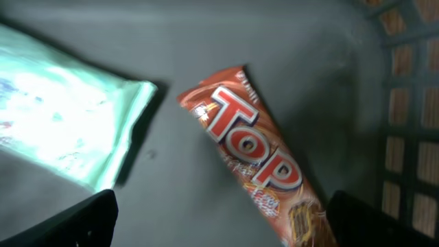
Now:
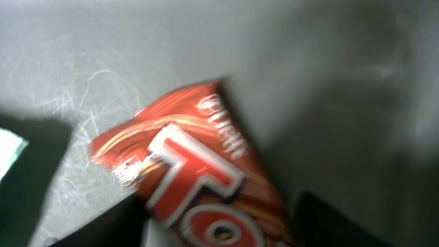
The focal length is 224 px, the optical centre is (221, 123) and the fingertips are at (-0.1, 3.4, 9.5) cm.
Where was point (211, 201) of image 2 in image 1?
[242, 125]
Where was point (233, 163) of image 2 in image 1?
[253, 106]
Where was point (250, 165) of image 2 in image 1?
[261, 108]
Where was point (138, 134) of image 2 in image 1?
[204, 91]
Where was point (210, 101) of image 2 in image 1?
[242, 73]
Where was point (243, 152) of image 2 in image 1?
[257, 100]
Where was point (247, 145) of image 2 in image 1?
[259, 99]
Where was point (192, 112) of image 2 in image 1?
[233, 79]
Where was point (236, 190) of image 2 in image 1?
[255, 119]
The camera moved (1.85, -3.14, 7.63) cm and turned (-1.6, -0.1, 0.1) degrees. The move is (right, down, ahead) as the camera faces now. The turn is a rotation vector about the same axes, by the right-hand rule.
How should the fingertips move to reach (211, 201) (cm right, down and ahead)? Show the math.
Same point in image 1: (242, 125)
Lens distortion: small
Without the rotation = (242, 125) rotated by (1.6, 0.1, -0.1) degrees = (242, 119)
Disparity in y = 119 - 201 = -82 px
Pixels from centre = 119 - 123 = -4 px
Depth = (focal length * move down - pixels from centre * move ahead) / disparity = (224 * (-3.14) - (-4) * 7.63) / (-82) = (-703.36 - (-30.52)) / (-82) = -672.84 / (-82) = 8.2 cm
Right of the camera = (x - centre x) * depth / focal length = (211 - 221) * 8.2 / 224 = -0.4 cm
Down from the camera = (y - centre y) * depth / focal length = (201 - 123) * 8.2 / 224 = 2.9 cm
From the fingertips = (right, down, depth) - fingertips = (-0.4, 2.9, 8.2) - (-0.1, 3.4, 9.5) = (-0.3, -0.5, -1.3) cm
Is that point where the fingertips would close? maybe
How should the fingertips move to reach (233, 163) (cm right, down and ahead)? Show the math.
Same point in image 1: (253, 106)
Lens distortion: small
Without the rotation = (253, 106) rotated by (1.6, 0.1, -0.1) degrees = (253, 100)
Disparity in y = 100 - 163 = -63 px
Pixels from centre = 100 - 123 = -23 px
Depth = (focal length * move down - pixels from centre * move ahead) / disparity = (224 * (-3.14) - (-23) * 7.63) / (-63) = (-703.36 - (-175.49)) / (-63) = -527.87 / (-63) = 8.4 cm
Right of the camera = (x - centre x) * depth / focal length = (233 - 221) * 8.4 / 224 = 0.5 cm
Down from the camera = (y - centre y) * depth / focal length = (163 - 123) * 8.4 / 224 = 1.5 cm
From the fingertips = (right, down, depth) - fingertips = (0.5, 1.5, 8.4) - (-0.1, 3.4, 9.5) = (0.6, -1.9, -1.1) cm
Is that point where the fingertips would close? no
